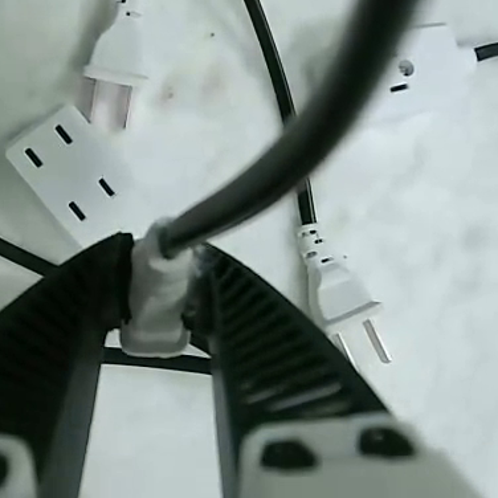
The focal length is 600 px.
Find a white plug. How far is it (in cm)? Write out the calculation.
Pixel: (156, 307)
Endpoints: (130, 284), (191, 293)
Apparent size = sqrt((191 - 130)^2 + (293 - 284)^2) = 62 px
Physical size: about 1.3 cm
Distance = focal length * physical size / apparent size = 600 * 1.3 / 62 = 12.6 cm
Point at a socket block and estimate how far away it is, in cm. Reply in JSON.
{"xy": [443, 74], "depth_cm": 20.7}
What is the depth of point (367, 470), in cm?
7.3
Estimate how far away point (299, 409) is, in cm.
8.6
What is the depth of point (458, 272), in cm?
21.9
